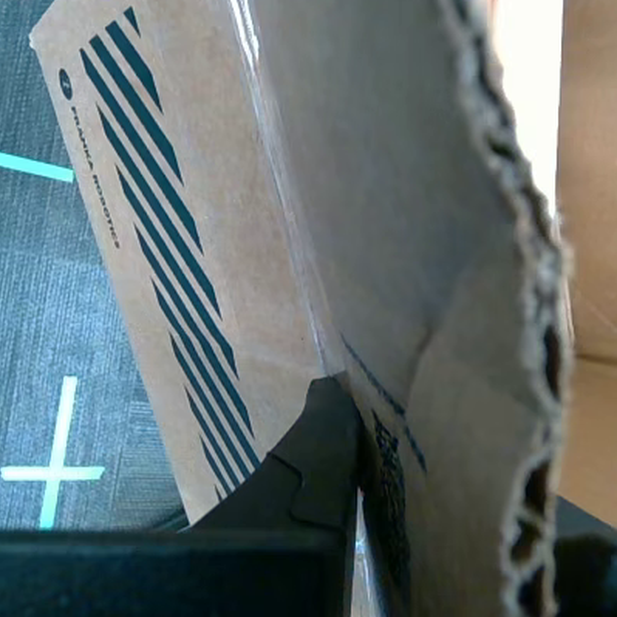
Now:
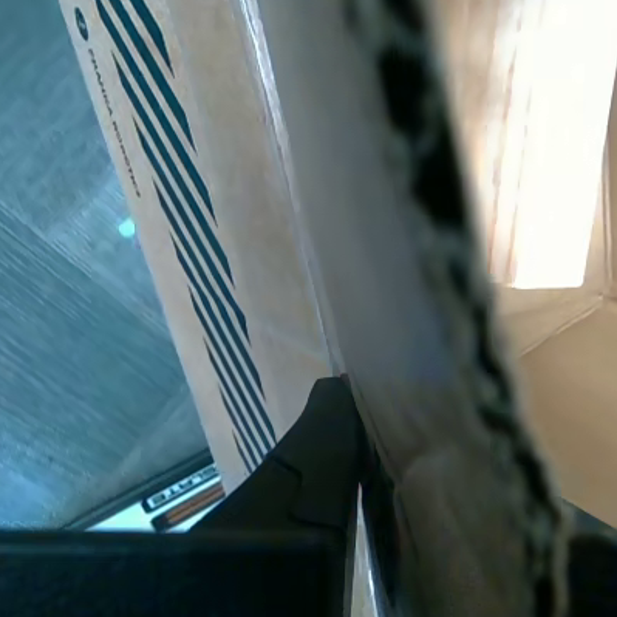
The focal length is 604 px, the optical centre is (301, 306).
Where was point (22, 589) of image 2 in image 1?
on the gripper
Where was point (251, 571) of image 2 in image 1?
on the gripper
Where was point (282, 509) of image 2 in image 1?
on the gripper
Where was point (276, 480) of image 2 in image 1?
on the gripper
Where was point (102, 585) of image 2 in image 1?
on the gripper
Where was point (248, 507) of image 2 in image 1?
on the gripper
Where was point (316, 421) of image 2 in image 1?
on the gripper
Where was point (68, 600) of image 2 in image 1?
on the gripper
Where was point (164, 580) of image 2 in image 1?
on the gripper
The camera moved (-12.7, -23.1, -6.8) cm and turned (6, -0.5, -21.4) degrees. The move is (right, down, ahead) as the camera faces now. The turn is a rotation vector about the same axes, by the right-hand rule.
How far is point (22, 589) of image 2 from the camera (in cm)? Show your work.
In image 1: it moves with the camera, so can't triangulate
Depth by eye ~ 3.3 cm
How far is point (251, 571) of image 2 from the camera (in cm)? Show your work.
In image 1: it moves with the camera, so can't triangulate
Depth by eye ~ 3.2 cm
